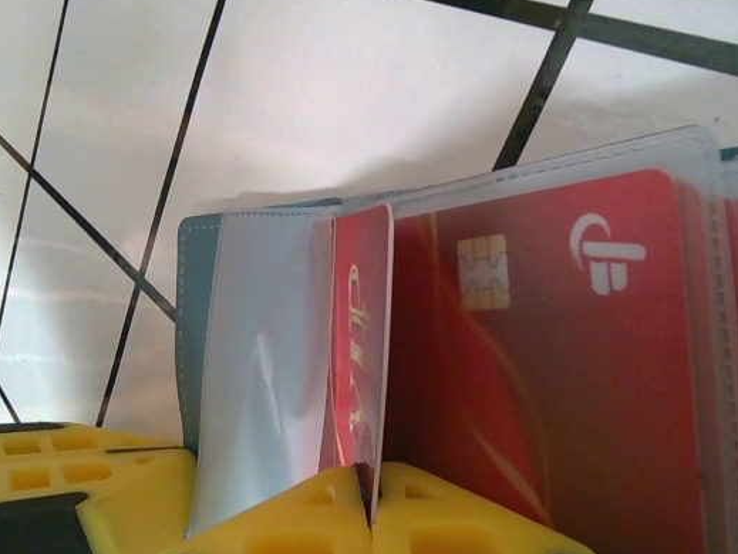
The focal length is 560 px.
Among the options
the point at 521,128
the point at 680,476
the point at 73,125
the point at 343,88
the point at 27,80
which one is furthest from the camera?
the point at 27,80

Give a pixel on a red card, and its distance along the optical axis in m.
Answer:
(363, 328), 0.098 m

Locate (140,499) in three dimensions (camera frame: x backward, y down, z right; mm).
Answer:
(-128, 52, -53)

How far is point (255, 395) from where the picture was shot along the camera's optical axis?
0.469 ft

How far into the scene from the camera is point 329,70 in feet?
0.420

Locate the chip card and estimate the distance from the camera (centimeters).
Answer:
(545, 399), 8.4 centimeters

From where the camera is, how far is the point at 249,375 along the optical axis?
14.5cm

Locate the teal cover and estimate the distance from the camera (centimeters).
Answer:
(189,249), 15.6 centimeters

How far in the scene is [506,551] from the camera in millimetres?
64

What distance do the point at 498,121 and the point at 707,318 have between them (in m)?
0.049

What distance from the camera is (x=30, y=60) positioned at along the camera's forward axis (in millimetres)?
235

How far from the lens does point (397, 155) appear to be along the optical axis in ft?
0.379

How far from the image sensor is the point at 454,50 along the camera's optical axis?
108 mm

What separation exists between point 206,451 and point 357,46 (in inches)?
4.24

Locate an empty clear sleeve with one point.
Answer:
(260, 357)

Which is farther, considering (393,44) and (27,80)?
(27,80)

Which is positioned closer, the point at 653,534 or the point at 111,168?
the point at 653,534

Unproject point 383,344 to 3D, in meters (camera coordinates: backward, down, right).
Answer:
(-0.087, 0.011, 0.002)

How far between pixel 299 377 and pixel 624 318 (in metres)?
0.077

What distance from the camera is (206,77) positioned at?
6.18 inches

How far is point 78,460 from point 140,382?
0.043 m
